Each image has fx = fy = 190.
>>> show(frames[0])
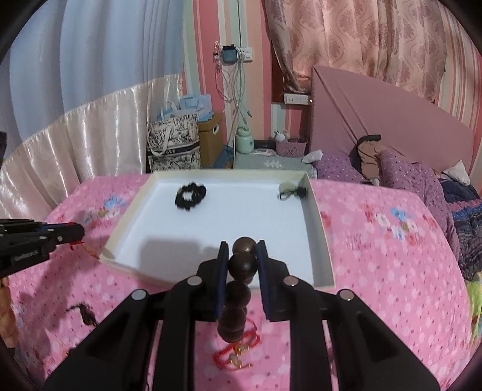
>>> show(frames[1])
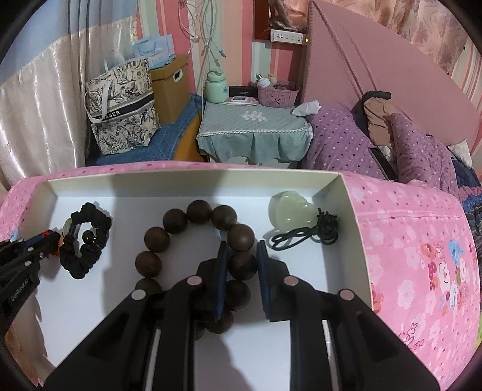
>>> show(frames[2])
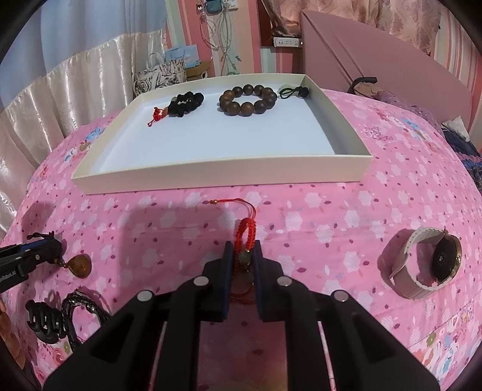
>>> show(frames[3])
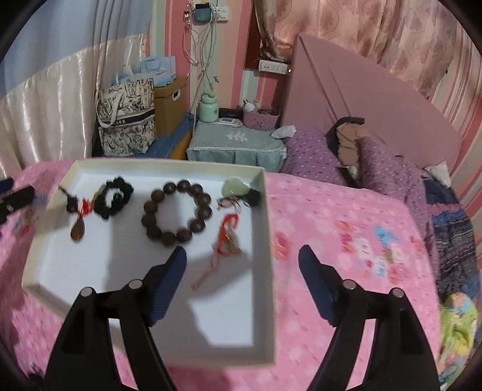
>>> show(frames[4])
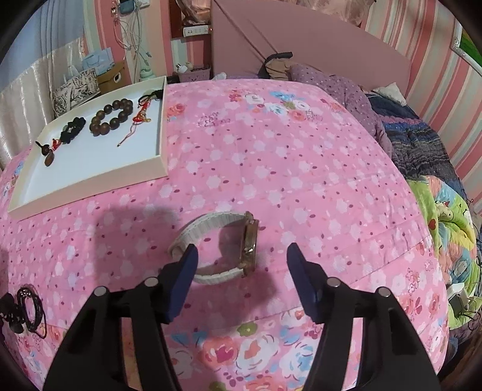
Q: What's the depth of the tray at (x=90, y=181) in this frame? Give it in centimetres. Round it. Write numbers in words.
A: Sixteen centimetres
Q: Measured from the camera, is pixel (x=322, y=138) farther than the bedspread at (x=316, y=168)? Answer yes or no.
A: Yes
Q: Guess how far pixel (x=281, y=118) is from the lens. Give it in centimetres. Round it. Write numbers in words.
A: Twenty-five centimetres
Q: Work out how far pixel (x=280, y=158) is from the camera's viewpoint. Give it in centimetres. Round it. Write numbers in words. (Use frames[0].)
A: One hundred nine centimetres
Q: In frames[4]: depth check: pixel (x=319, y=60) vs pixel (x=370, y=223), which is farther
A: Pixel (x=319, y=60)
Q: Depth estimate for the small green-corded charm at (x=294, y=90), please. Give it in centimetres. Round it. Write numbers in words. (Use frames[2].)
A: Twenty-seven centimetres
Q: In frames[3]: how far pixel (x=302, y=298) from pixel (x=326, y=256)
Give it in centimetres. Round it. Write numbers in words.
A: Six centimetres
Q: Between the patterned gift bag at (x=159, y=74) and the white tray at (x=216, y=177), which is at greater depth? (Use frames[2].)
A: The patterned gift bag
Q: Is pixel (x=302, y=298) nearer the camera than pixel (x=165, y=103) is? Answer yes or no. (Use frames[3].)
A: Yes
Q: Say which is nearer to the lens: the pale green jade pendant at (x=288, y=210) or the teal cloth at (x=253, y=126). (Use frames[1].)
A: The pale green jade pendant
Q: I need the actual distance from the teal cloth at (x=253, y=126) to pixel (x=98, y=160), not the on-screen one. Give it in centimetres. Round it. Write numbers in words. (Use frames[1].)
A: Sixty-five centimetres
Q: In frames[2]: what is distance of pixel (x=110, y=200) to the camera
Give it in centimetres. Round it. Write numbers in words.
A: Seventeen centimetres
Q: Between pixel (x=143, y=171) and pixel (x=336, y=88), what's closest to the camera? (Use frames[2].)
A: Pixel (x=143, y=171)
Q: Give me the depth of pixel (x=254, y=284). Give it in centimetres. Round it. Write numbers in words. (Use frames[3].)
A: Nineteen centimetres
